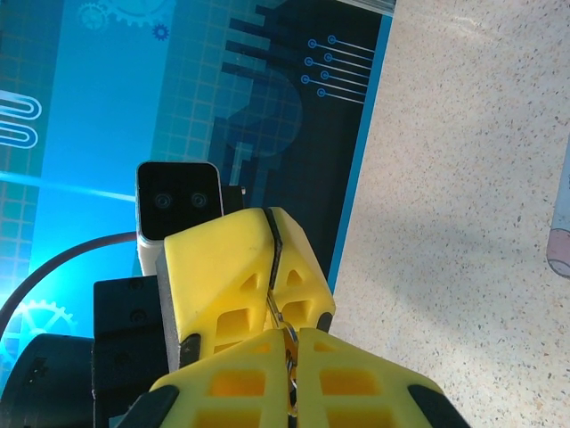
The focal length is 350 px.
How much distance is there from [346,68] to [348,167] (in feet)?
0.682

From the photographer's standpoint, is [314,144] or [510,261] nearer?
[510,261]

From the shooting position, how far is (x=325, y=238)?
0.774 m

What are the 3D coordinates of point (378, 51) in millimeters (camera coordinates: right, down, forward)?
(195, -352, 734)

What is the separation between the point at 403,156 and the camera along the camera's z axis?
52.4 centimetres

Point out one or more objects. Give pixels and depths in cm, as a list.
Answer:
- key [290,331]: 8.6 cm

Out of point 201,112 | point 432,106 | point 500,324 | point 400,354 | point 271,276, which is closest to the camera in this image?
point 271,276

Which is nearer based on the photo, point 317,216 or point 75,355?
point 75,355

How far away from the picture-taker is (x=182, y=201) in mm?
180

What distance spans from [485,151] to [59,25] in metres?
0.736

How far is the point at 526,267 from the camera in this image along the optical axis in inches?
11.23

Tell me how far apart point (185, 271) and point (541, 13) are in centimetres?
39.8

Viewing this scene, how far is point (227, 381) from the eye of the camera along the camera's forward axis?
2.84 inches

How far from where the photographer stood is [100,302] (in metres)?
0.143

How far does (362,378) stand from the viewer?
0.071 metres

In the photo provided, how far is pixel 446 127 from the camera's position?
1.406 ft

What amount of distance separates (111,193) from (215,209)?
0.585 metres

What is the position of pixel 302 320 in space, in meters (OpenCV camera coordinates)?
(0.005, 0.033, 0.111)
